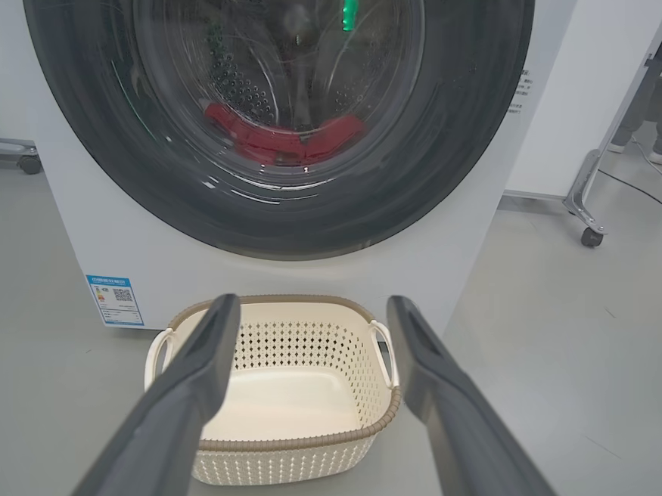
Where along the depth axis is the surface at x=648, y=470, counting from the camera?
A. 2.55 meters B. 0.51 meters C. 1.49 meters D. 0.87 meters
B
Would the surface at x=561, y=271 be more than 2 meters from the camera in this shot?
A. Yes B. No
B
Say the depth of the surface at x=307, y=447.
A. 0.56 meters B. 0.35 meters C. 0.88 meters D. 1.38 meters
B
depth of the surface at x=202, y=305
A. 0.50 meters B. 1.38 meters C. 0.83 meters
A
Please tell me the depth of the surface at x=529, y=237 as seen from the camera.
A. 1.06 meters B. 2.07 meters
A
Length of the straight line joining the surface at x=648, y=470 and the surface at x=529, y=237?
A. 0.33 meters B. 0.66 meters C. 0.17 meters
B
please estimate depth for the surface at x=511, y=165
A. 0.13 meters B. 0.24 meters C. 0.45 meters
C
